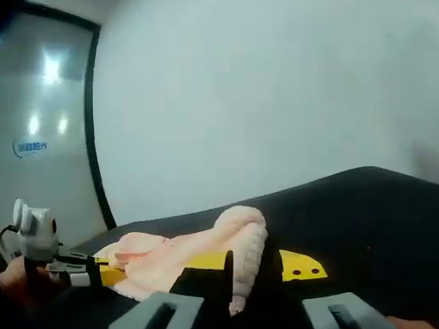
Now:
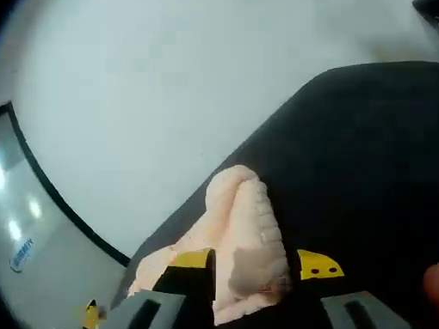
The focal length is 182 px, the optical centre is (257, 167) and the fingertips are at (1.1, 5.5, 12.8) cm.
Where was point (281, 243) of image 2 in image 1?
[254, 277]
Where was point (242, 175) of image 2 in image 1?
[254, 217]
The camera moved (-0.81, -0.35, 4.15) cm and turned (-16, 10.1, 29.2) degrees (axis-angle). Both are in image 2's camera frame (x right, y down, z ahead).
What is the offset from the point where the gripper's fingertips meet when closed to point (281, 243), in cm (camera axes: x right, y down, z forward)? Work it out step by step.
Match in image 1: (254, 277)
Lens distortion: too large to triangulate
Depth by eye ≈ 13.0 cm
Right of the camera ≈ 1.8 cm
Down from the camera ≈ 5.8 cm
From the fingertips = (right, down, depth) - fingertips = (1.8, 5.8, 13.0) - (1.1, 5.5, 12.8) = (0.7, 0.3, 0.2) cm
Between the fingers? yes
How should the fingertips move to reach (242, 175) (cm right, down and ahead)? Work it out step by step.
Match in image 1: (254, 217)
Lens distortion: small
Corrected for the turn = (254, 217) rotated by (16, -10.1, -29.2) degrees = (235, 170)
Parallax in x = 235 - 242 = -7 px, too small to triangulate
Depth by eye ≈ 20.5 cm
Right of the camera = (x - centre x) * depth / focal length = (242 - 257) * 20.5 / 182 = -1.7 cm
Down from the camera = (y - centre y) * depth / focal length = (175 - 167) * 20.5 / 182 = 0.9 cm
From the fingertips = (right, down, depth) - fingertips = (-1.7, 0.9, 20.5) - (1.1, 5.5, 12.8) = (-2.8, -4.6, 7.7) cm
Between the fingers? no
